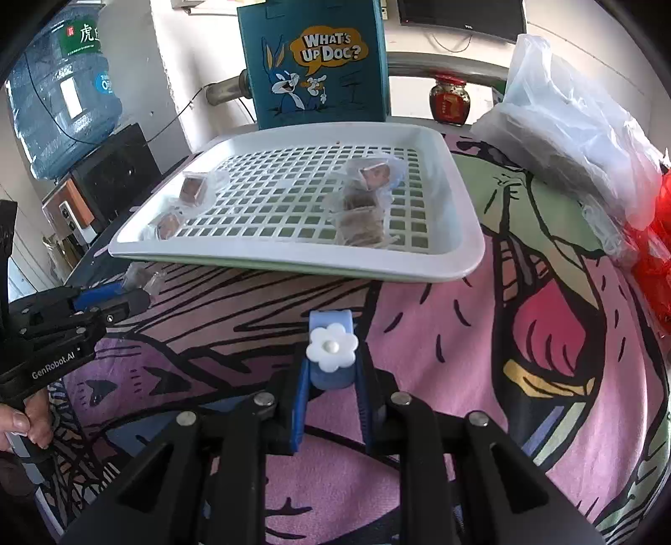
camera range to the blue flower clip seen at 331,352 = 10.5 centimeters.
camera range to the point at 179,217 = 21.1 centimeters.
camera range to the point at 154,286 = 16.8 centimeters.
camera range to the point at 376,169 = 15.7 centimeters.
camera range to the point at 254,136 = 31.4 centimeters.
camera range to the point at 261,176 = 26.0 centimeters.
